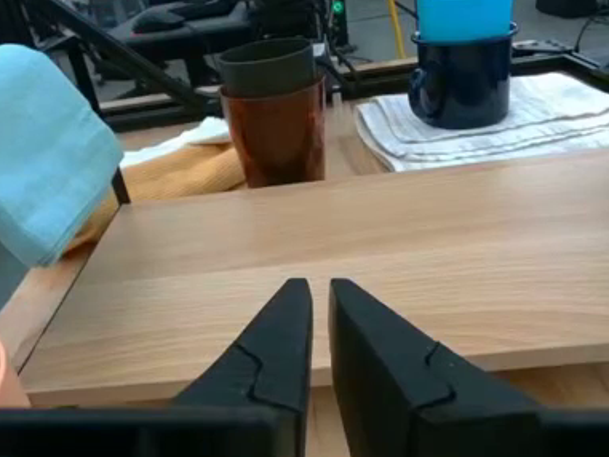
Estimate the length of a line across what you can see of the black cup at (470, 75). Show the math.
Physical size ≈ 9.3 cm
Endpoints: (413, 75), (509, 75)
Size in pixels = 509 - 413 = 96 px
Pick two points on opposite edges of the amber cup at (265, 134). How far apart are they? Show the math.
Physical size ≈ 7.3 cm
Endpoints: (232, 139), (321, 128)
Size in pixels = √((321 - 232)² + (139 - 128)²) = 90 px
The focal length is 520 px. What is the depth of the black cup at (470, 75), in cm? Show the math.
Distance from the camera = focal length × physical size / size in pixels = 520 × 9.3 / 96 = 50.4 cm
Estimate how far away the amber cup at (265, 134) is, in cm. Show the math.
Distance from the camera = focal length × physical size / size in pixels = 520 × 7.3 / 90 = 42.2 cm
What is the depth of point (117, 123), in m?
0.75
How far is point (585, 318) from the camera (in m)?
0.24
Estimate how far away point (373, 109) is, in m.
0.60
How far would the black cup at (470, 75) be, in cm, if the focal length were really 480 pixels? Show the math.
Distance from the camera = focal length × physical size / size in pixels = 480 × 9.3 / 96 = 46.5 cm
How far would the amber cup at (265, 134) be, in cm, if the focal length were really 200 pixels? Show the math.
Distance from the camera = focal length × physical size / size in pixels = 200 × 7.3 / 90 = 16.2 cm
